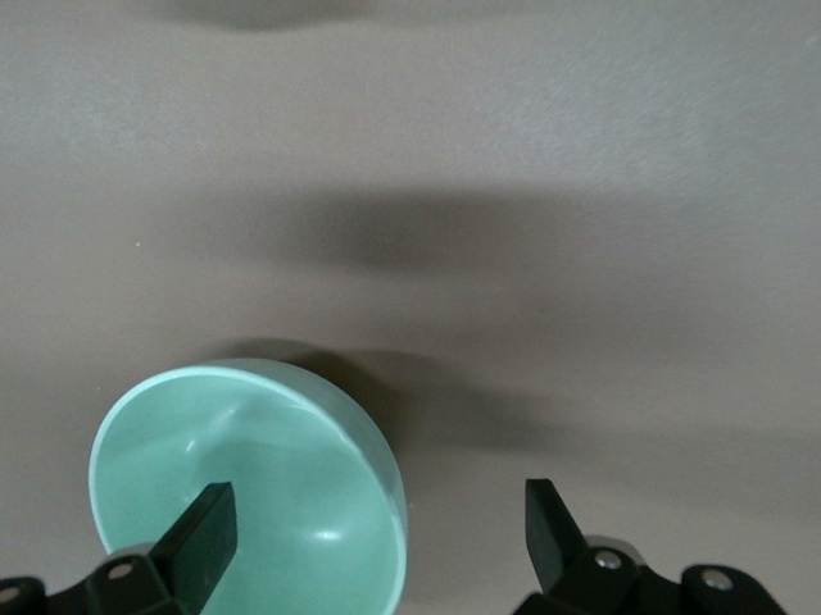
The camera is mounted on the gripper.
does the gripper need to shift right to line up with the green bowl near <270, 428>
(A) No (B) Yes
A
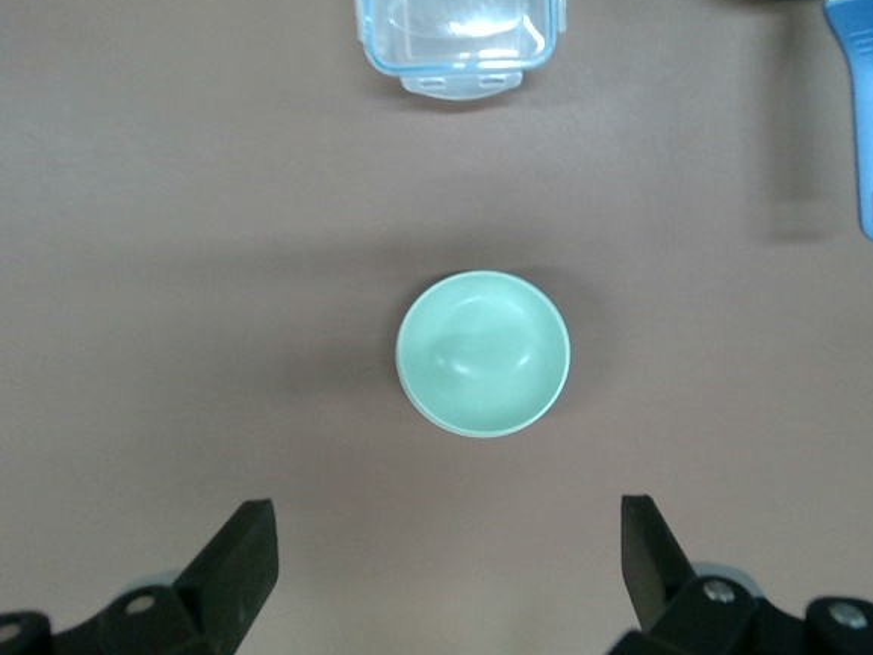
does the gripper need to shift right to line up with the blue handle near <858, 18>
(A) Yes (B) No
A
